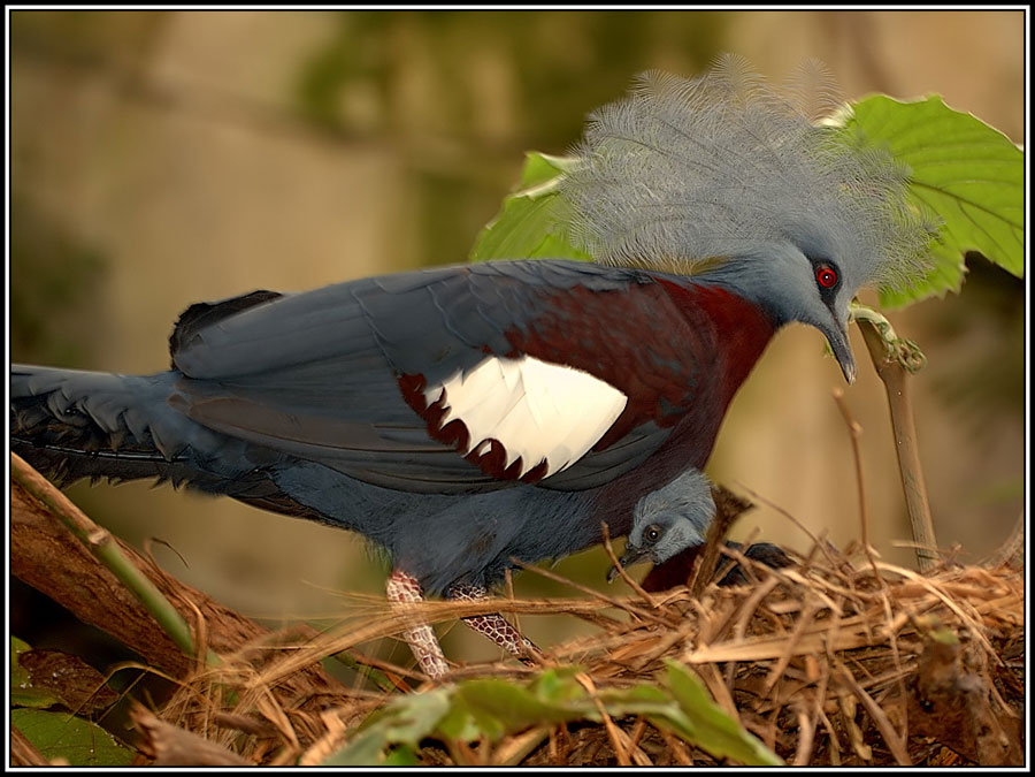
Prompt: If I'm looking through this camera, how far away is the large green leaf at 907,131?
Response: 122.4 cm

Prompt: please estimate depth for the brown stick at 116,604
Response: 109.4 cm

Prompt: Distance between the brown stick at 116,604 and the large green leaf at 907,131 please
Response: 70.2 cm

